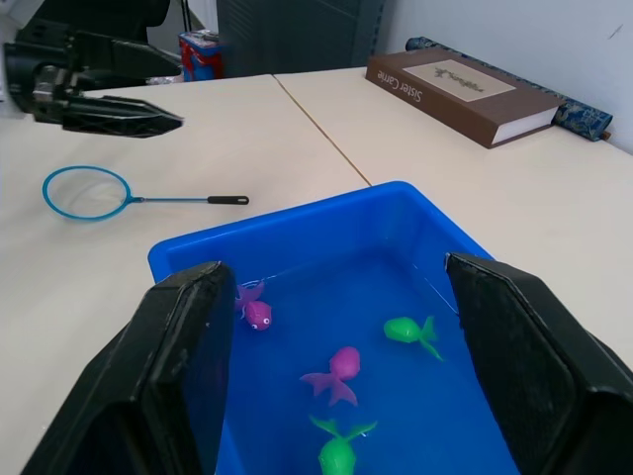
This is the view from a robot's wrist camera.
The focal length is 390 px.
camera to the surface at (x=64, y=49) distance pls approximately 23.8 cm
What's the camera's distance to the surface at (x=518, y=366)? approximately 6.8 cm
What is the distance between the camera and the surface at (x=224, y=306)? approximately 8.3 cm
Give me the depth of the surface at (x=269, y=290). approximately 28.5 cm
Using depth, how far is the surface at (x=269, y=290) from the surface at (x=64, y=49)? approximately 20.3 cm
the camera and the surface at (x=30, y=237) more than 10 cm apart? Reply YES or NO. YES
